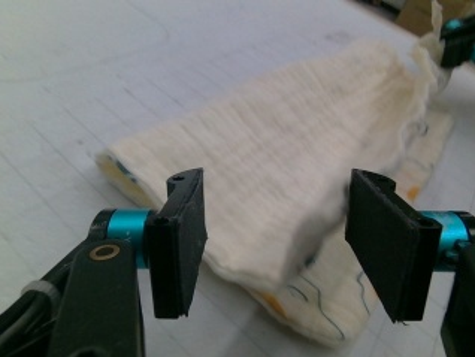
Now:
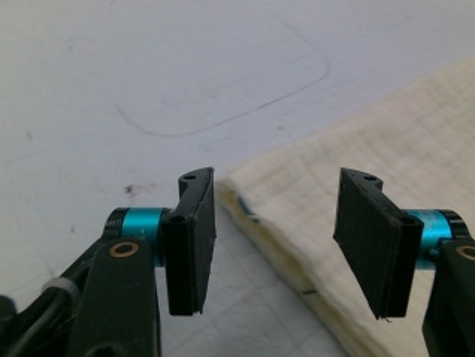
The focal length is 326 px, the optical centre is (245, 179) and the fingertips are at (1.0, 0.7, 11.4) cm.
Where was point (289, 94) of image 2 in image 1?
[130, 54]
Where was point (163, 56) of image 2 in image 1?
[4, 19]
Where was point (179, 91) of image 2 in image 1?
[21, 48]
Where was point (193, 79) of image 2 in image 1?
[35, 39]
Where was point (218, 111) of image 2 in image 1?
[61, 63]
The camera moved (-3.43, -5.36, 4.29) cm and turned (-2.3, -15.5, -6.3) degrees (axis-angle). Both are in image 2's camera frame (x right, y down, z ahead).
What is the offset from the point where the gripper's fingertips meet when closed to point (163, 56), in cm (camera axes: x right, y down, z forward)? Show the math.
Same point in image 1: (4, 19)
Lens distortion: small
Corrected for the turn = (4, 19) rotated by (2.3, 15.5, 6.3) degrees = (133, 7)
Parallax in y = 7 - 56 = -49 px
Pixels from centre = 7 - 179 = -172 px
Depth = (focal length * move down - pixels from centre * move ahead) / parallax = (326 * (-5.36) - (-172) * 4.29) / (-49) = (-1747.36 - (-737.88)) / (-49) = -1009.48 / (-49) = 20.6 cm
Right of the camera = (x - centre x) * depth / focal length = (163 - 245) * 20.6 / 326 = -5.2 cm
Down from the camera = (y - centre y) * depth / focal length = (56 - 179) * 20.6 / 326 = -7.8 cm
Offset = (right, down, depth) - fingertips = (-5.2, -7.8, 20.6) - (1.0, 0.7, 11.4) = (-6.2, -8.5, 9.2) cm
If I closed now, would that point be between the fingertips? no
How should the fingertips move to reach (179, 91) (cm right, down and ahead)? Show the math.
Same point in image 1: (21, 48)
Lens distortion: small
Corrected for the turn = (21, 48) rotated by (2.3, 15.5, 6.3) degrees = (144, 33)
Parallax in y = 33 - 91 = -58 px
Pixels from centre = 33 - 179 = -146 px
Depth = (focal length * move down - pixels from centre * move ahead) / parallax = (326 * (-5.36) - (-146) * 4.29) / (-58) = (-1747.36 - (-626.34)) / (-58) = -1121.02 / (-58) = 19.3 cm
Right of the camera = (x - centre x) * depth / focal length = (179 - 245) * 19.3 / 326 = -3.9 cm
Down from the camera = (y - centre y) * depth / focal length = (91 - 179) * 19.3 / 326 = -5.2 cm
Offset = (right, down, depth) - fingertips = (-3.9, -5.2, 19.3) - (1.0, 0.7, 11.4) = (-4.9, -5.9, 7.9) cm
If I closed now, would that point be between the fingertips? no
